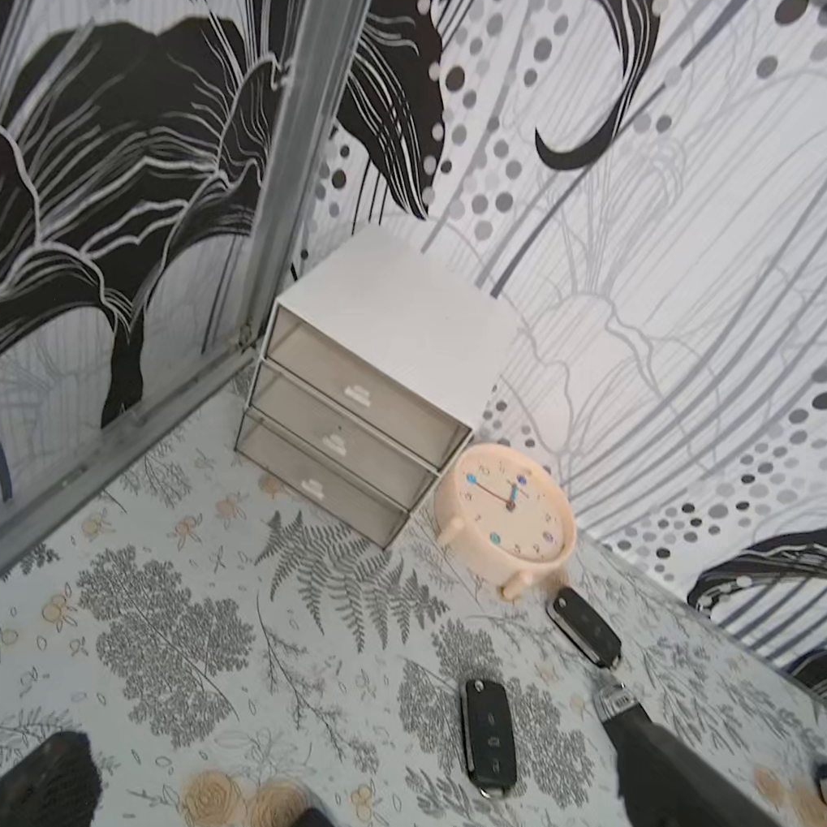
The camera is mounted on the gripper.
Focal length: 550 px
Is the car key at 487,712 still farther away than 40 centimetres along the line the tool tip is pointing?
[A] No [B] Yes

[A]

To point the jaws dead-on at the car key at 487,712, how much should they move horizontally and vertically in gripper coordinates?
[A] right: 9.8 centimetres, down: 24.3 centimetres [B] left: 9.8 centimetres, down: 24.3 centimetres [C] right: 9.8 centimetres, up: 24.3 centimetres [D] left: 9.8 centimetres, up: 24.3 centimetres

[A]

